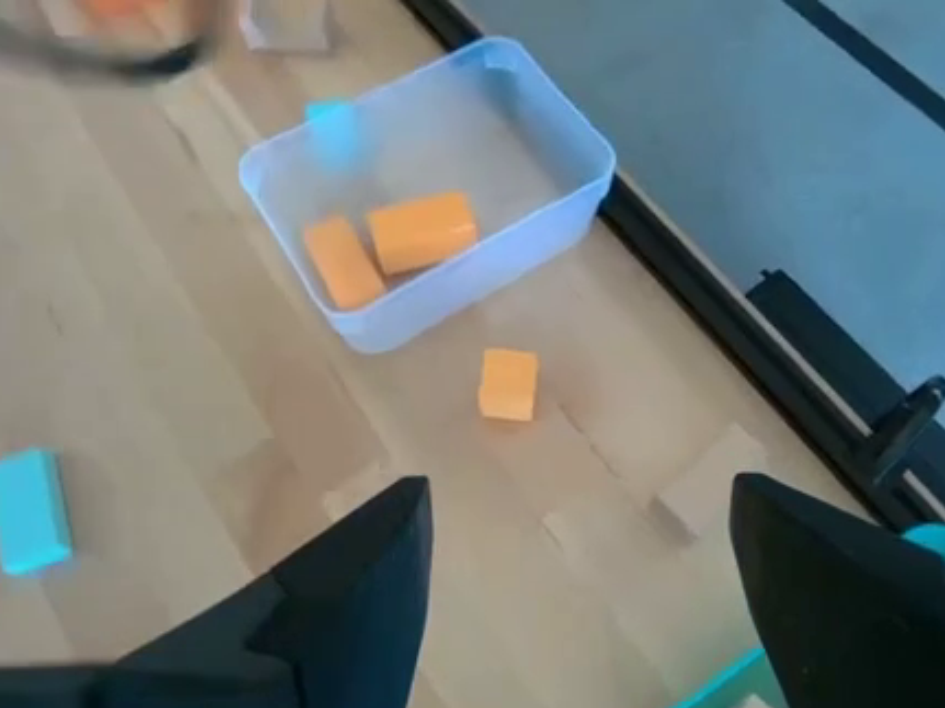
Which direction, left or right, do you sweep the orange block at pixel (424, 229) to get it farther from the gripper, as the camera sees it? left
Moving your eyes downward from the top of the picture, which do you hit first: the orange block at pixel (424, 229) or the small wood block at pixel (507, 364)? the orange block
